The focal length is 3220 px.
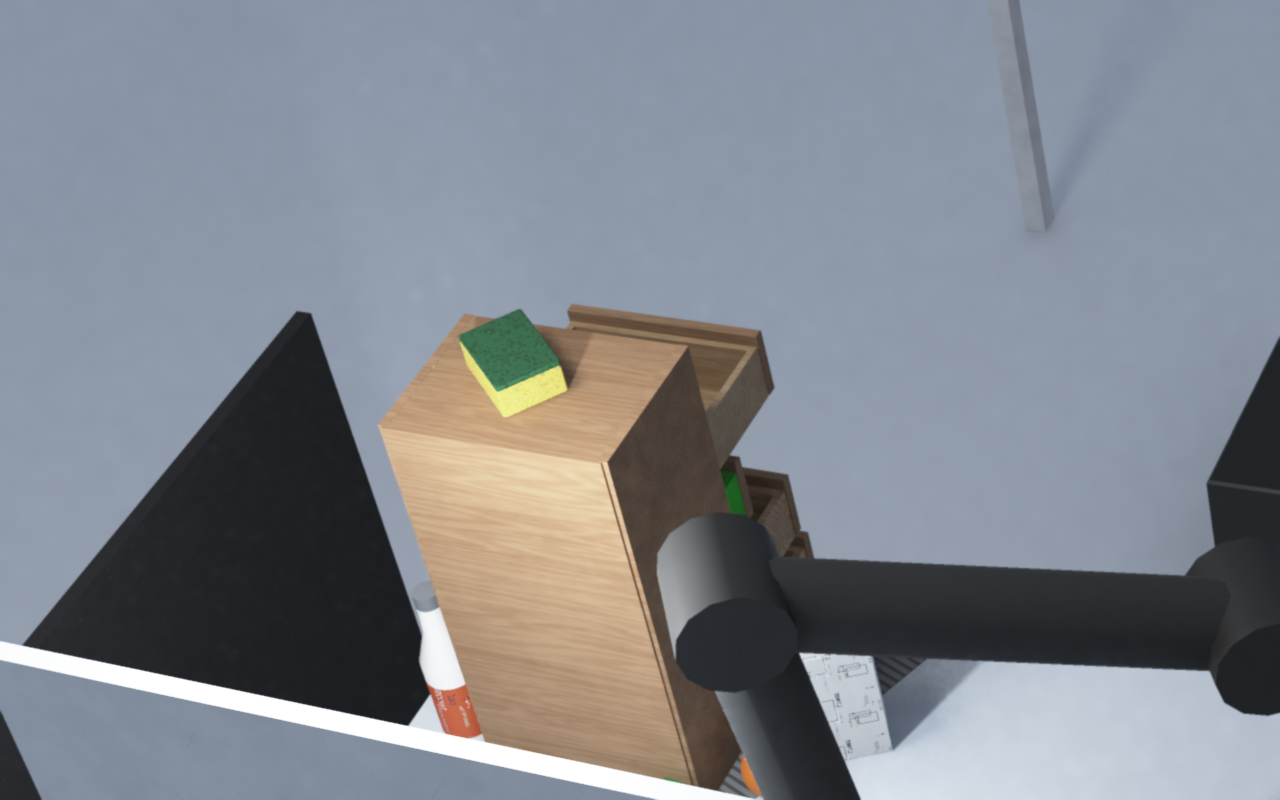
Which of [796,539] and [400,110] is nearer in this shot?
[796,539]

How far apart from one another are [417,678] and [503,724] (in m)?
0.639

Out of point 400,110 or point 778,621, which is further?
point 400,110

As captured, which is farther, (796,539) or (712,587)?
(796,539)

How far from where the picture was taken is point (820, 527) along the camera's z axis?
5.088 m

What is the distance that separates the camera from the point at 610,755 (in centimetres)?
337.2

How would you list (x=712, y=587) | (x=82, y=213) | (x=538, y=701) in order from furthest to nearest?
(x=82, y=213) → (x=538, y=701) → (x=712, y=587)

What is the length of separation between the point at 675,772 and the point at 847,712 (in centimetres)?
18.9

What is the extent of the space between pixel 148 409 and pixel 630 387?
2701 mm

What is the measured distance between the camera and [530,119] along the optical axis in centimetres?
619.1

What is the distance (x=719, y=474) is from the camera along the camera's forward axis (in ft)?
10.785

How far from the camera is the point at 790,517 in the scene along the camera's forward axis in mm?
3495

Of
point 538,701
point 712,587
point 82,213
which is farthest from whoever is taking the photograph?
point 82,213

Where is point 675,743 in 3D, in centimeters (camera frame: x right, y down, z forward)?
(3.6, 35.2, 330.7)

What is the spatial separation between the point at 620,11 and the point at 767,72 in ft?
1.409

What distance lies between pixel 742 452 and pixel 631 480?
2160mm

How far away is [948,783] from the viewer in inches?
130.90

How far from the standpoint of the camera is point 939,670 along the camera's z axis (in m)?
3.457

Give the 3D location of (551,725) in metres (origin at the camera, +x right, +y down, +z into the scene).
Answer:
(-0.093, 0.342, 3.385)

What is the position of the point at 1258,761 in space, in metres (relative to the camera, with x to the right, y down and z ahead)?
(0.625, 0.365, 3.258)

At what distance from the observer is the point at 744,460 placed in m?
5.256

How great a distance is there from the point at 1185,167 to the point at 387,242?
4.804 feet

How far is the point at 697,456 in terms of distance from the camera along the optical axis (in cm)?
323.8
